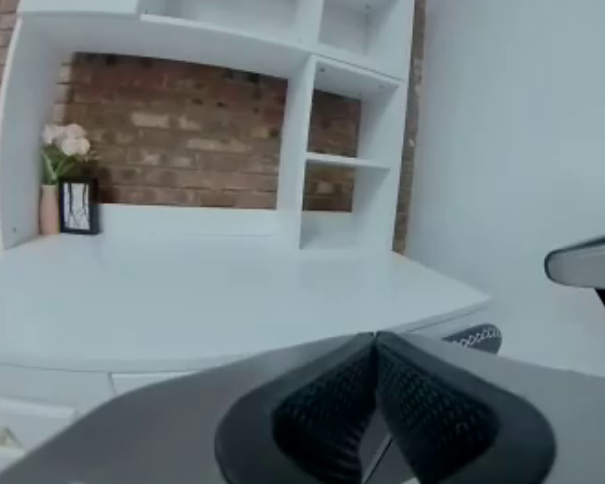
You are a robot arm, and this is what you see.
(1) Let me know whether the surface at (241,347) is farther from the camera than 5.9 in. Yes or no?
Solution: yes
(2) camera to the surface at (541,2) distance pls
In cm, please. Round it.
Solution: about 44 cm
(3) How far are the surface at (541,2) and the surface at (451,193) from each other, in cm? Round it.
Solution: about 74 cm
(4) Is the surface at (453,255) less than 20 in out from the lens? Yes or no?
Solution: no
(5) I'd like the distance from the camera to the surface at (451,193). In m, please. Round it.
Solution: about 0.92 m
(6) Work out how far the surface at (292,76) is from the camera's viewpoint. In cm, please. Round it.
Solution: about 75 cm
